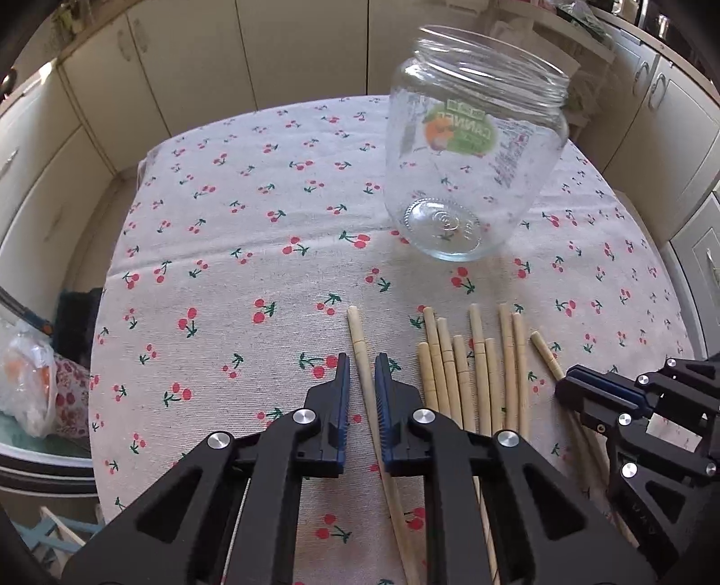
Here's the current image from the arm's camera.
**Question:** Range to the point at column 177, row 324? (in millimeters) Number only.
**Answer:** 137

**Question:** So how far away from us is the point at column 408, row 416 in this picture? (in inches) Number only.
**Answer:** 3.1

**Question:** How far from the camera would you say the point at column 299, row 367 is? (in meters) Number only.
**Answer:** 0.130

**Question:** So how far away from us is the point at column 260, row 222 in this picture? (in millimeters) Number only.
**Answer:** 171

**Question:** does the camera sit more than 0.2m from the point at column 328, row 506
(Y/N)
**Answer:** N

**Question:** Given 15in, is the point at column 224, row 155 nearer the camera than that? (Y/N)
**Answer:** Y

